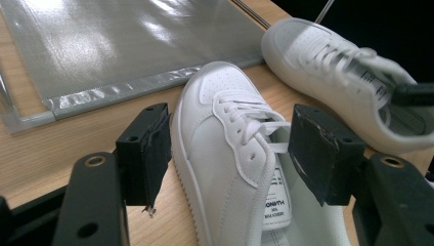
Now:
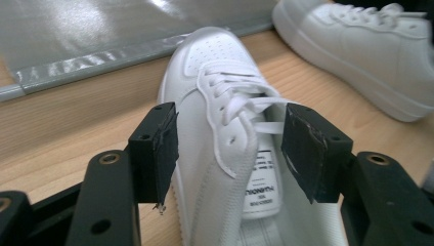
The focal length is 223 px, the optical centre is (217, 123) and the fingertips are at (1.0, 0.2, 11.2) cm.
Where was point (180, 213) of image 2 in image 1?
[199, 228]
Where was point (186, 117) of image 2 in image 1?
[204, 140]
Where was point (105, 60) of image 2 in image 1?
[125, 90]
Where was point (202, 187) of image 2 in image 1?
[226, 198]
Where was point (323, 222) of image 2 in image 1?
[331, 229]
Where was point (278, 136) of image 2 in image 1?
[284, 156]
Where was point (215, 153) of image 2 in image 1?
[237, 168]
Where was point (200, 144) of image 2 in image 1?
[222, 162]
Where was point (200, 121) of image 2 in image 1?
[219, 142]
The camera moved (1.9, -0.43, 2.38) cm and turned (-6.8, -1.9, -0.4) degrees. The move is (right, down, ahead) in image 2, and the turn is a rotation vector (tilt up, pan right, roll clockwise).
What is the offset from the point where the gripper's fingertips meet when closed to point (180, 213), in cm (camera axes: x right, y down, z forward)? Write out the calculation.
In image 1: (199, 228)
Lens distortion: small
Corrected for the turn = (199, 228) rotated by (6.8, 1.9, 0.4) degrees = (206, 197)
Disparity in x = 206 - 180 = 26 px
Pixels from centre = 206 - 217 = -11 px
Depth = (focal length × move right - pixels from centre × move ahead) / disparity = (223 × 1.9 - (-11) × 2.38) / 26 = (423.7 - (-26.18)) / 26 = 449.88 / 26 = 17.3 cm
Right of the camera = (x - centre x) × depth / focal length = (180 - 217) × 17.3 / 223 = -2.9 cm
Down from the camera = (y - centre y) × depth / focal length = (213 - 123) × 17.3 / 223 = 7.0 cm
From the fingertips = (right, down, depth) - fingertips = (-2.9, 7.0, 17.3) - (1.0, 0.2, 11.2) = (-3.9, 6.8, 6.1) cm
Would the fingertips close on that exact spot? no
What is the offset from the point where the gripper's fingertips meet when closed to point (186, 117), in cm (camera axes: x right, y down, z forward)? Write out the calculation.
In image 1: (204, 140)
Lens distortion: small
Corrected for the turn = (204, 140) rotated by (6.8, 1.9, 0.4) degrees = (211, 113)
Disparity in x = 211 - 186 = 25 px
Pixels from centre = 211 - 217 = -6 px
Depth = (focal length × move right - pixels from centre × move ahead) / disparity = (223 × 1.9 - (-6) × 2.38) / 25 = (423.7 - (-14.28)) / 25 = 437.98 / 25 = 17.5 cm
Right of the camera = (x - centre x) × depth / focal length = (186 - 217) × 17.5 / 223 = -2.4 cm
Down from the camera = (y - centre y) × depth / focal length = (117 - 123) × 17.5 / 223 = -0.5 cm
From the fingertips = (right, down, depth) - fingertips = (-2.4, -0.5, 17.5) - (1.0, 0.2, 11.2) = (-3.4, -0.7, 6.3) cm
Would the fingertips close on that exact spot? no
